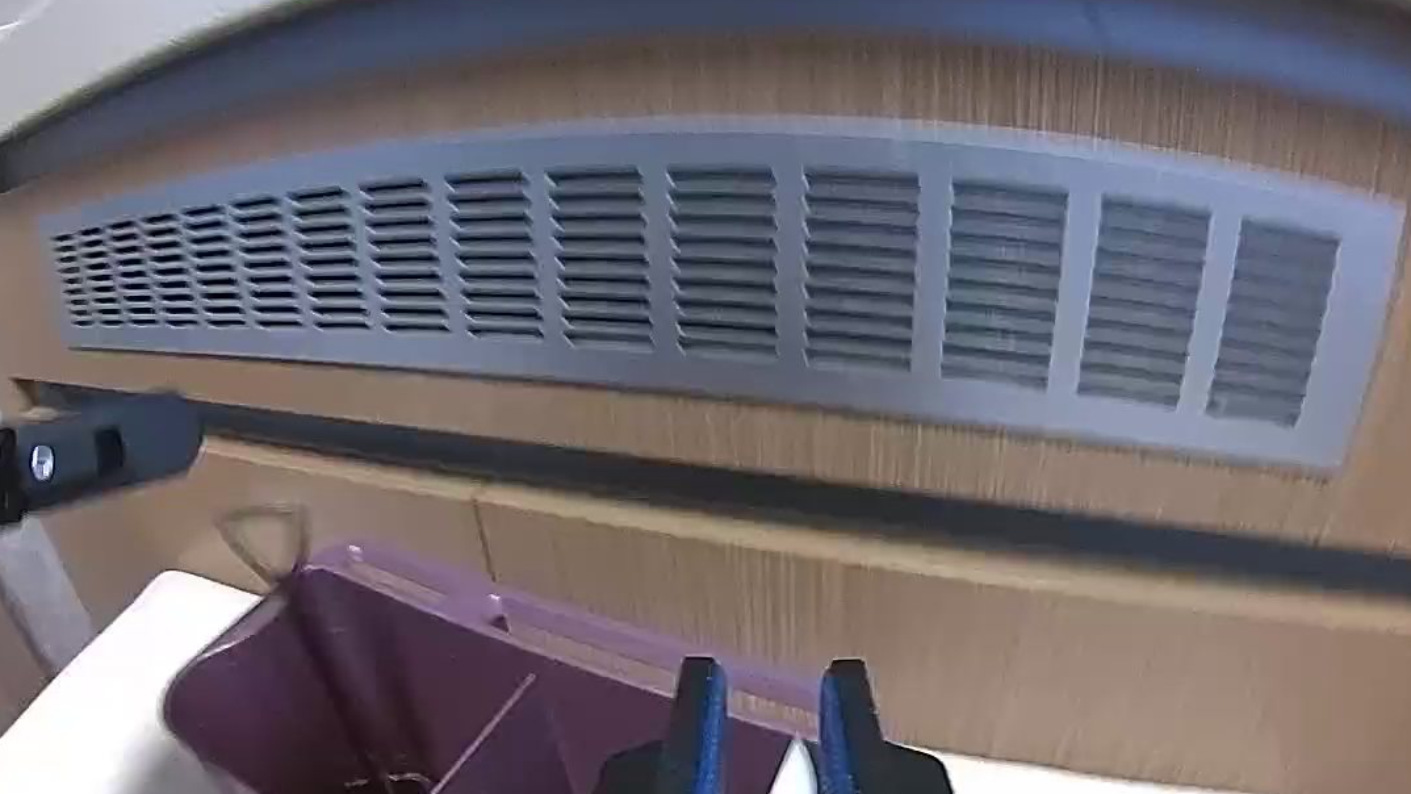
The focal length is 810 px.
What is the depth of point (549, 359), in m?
0.246
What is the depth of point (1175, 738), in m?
0.254
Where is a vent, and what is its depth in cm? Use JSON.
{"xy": [858, 214], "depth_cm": 19.9}
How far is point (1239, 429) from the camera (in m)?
0.196
